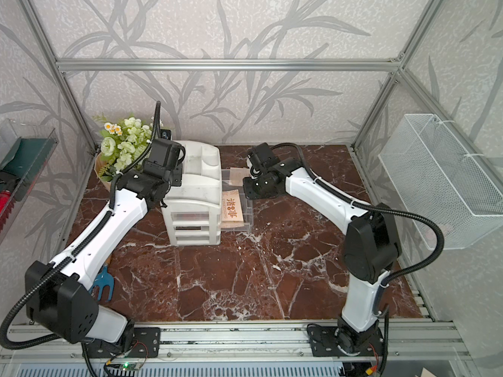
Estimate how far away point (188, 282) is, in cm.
85.9
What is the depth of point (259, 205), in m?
1.037
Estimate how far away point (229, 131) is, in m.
1.224
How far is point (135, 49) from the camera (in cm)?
94.1
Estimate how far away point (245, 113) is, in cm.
115.3
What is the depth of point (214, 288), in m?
0.848
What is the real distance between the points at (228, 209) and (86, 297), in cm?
56.8
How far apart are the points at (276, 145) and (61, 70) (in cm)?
77.2
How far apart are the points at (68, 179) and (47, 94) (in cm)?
32.4
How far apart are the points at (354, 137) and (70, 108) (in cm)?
120.3
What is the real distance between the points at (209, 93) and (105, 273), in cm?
73.2
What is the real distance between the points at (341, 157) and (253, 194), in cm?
59.2
